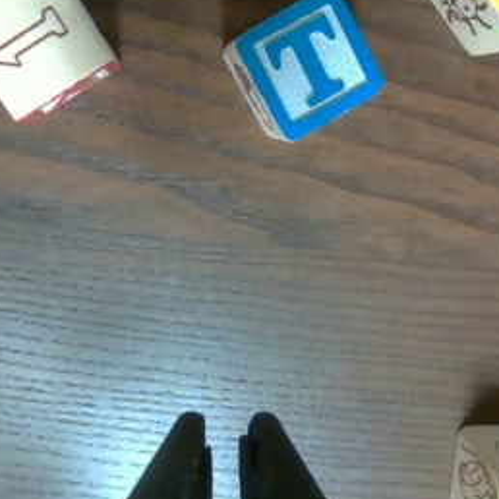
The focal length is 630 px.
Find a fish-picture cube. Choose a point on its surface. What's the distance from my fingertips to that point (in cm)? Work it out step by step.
Where the fingertips would meet: at (214, 449), depth ≈ 9.5 cm
Fish-picture cube: at (300, 60), depth ≈ 16.0 cm
Forward = object depth - fingertip depth = 16.0 - 9.5 = 6.5 cm
Right of the fingertips ≈ 2.1 cm
Down from the fingertips ≈ -7.6 cm
Total distance = √(forward² + right² + down²) = √(6.5² + 2.1² + (-7.6)²) = 10.2 cm
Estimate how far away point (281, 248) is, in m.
0.20
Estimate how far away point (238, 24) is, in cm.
18.6
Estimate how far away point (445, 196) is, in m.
0.20
